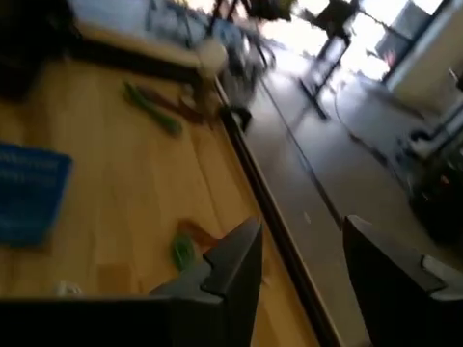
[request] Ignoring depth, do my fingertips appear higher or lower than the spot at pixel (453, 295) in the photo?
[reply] higher
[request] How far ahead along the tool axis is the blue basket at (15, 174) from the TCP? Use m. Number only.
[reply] 0.266
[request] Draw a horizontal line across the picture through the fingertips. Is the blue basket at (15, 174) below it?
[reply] no
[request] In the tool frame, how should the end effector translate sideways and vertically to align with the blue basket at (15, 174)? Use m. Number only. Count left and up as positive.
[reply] 0.341, -0.081
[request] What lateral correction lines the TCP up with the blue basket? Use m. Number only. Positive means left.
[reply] 0.341
